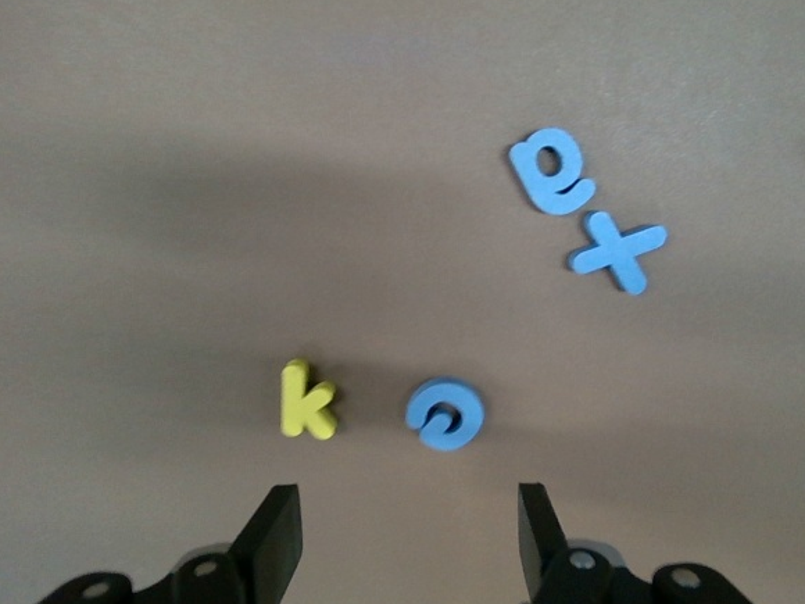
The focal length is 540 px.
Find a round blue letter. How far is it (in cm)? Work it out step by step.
Location: (444, 414)
Edges: (419, 386), (472, 439)
Apparent span = √((472 - 419)² + (439 - 386)²) = 75 px
Real span ≈ 3.3 cm
Depth = focal length × real span / apparent span = 540 × 3.3 / 75 = 23.8 cm
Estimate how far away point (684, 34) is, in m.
0.20
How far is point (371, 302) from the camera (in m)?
0.22
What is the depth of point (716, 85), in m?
0.20
